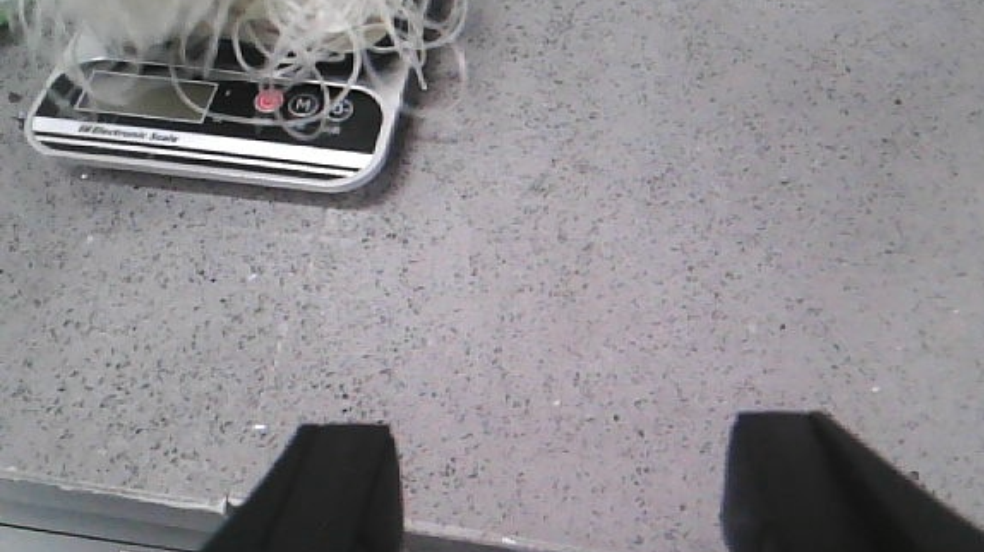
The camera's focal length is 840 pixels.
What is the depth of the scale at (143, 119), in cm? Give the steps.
Real size ≈ 15.0 cm
Edge pixels: (32, 104), (397, 124)
Apparent size = √((397 - 32)² + (124 - 104)²) = 366 px
Distance from the camera = focal length × real size / apparent size = 840 × 15.0 / 366 = 34.4 cm
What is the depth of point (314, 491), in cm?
9.3
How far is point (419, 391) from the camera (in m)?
0.309
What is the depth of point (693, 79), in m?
0.391
